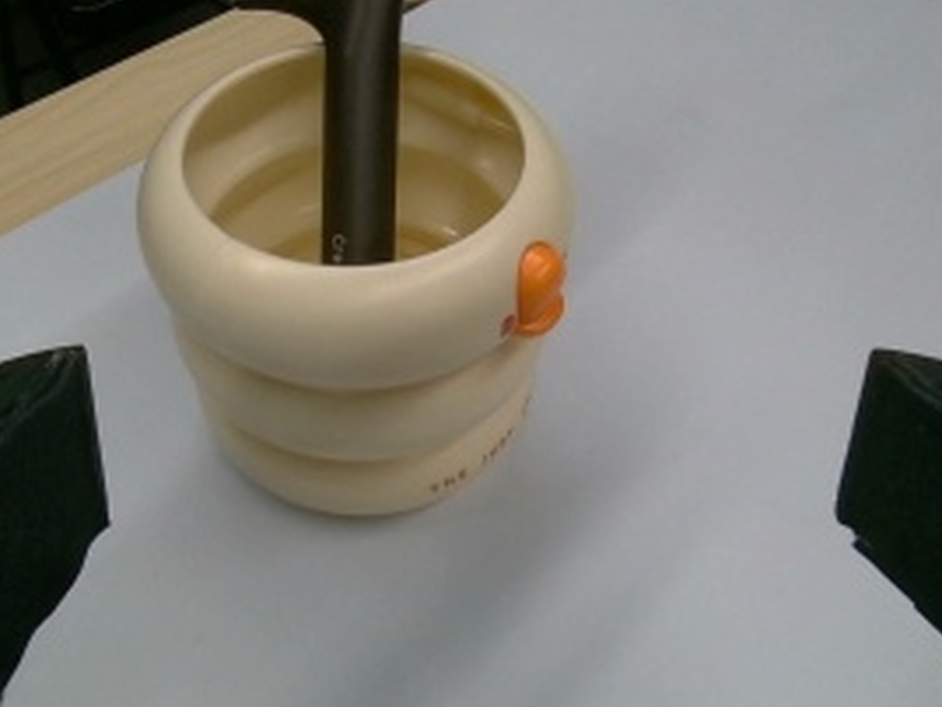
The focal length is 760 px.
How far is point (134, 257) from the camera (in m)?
0.28
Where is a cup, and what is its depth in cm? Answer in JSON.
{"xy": [362, 362], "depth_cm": 16.0}
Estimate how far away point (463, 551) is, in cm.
22.1
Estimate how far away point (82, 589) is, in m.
0.21
